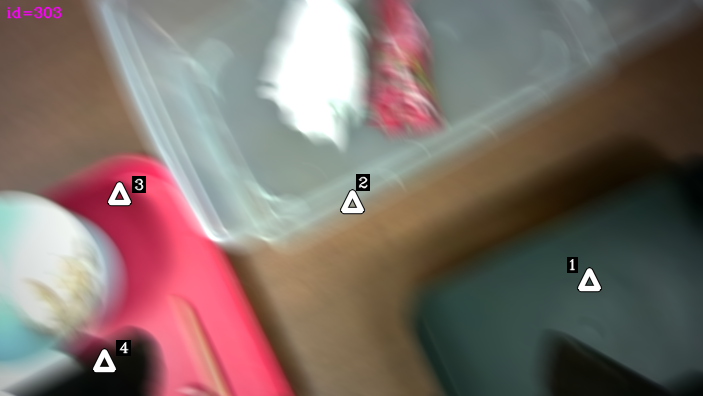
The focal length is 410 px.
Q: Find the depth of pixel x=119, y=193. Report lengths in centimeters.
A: 32.8 cm
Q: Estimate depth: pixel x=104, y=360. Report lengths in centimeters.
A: 7.6 cm
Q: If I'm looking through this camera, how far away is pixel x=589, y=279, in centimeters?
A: 31.6 cm
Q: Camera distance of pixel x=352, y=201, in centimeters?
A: 32.5 cm
